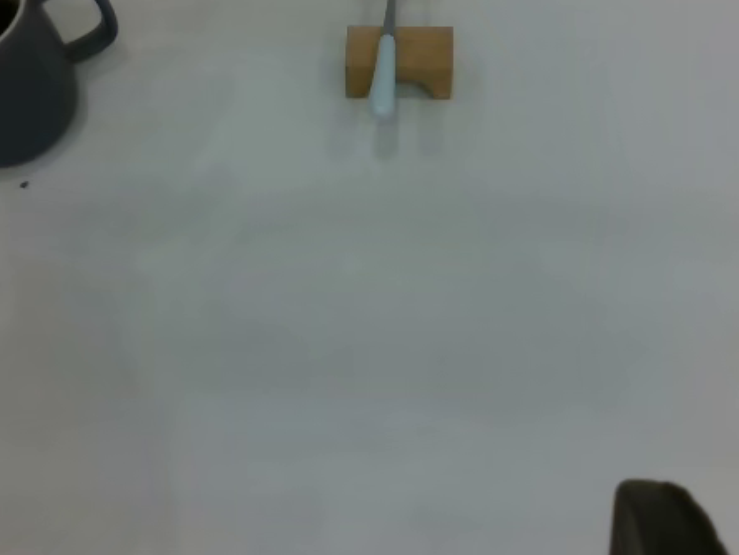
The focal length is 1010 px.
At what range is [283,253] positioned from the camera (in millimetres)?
537

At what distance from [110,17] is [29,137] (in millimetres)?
83

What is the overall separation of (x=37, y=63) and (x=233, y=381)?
0.20 m

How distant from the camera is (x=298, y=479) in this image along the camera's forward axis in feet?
1.58

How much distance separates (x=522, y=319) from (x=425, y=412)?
72mm

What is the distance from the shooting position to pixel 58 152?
565mm

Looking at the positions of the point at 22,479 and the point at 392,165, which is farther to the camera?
the point at 392,165

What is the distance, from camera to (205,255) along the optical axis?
53.6 cm

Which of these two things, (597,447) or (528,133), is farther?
(528,133)

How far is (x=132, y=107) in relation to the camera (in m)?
0.58

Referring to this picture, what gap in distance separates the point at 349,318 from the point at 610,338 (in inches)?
5.22

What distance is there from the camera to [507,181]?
55.9cm

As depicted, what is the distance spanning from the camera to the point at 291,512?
47.3 cm

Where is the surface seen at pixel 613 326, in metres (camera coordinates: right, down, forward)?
(0.124, 0.025, 0.519)

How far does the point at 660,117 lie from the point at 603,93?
0.03 m

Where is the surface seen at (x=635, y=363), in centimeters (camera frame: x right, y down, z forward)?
(13.3, 4.3, 51.0)

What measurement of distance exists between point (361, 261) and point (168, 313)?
104mm

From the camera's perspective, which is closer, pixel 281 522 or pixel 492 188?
pixel 281 522

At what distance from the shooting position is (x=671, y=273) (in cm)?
53.4

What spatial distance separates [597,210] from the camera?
21.71 inches

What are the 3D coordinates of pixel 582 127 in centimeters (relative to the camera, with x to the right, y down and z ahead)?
(12.0, -8.5, 57.7)
